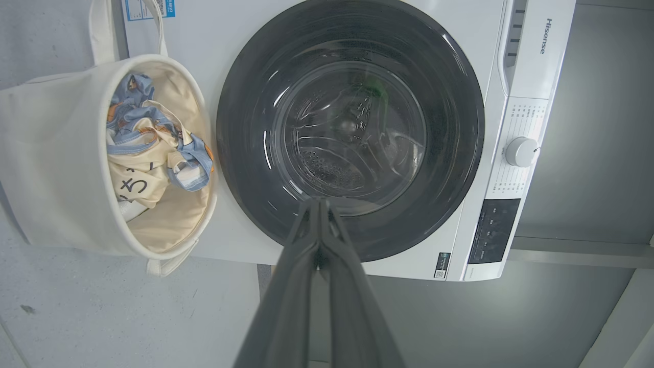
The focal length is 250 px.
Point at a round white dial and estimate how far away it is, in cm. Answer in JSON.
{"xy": [520, 151], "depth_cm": 43.6}
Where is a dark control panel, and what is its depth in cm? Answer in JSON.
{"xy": [493, 229], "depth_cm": 50.0}
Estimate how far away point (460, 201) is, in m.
0.46
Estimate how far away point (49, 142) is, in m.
0.30
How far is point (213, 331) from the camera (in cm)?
94.7
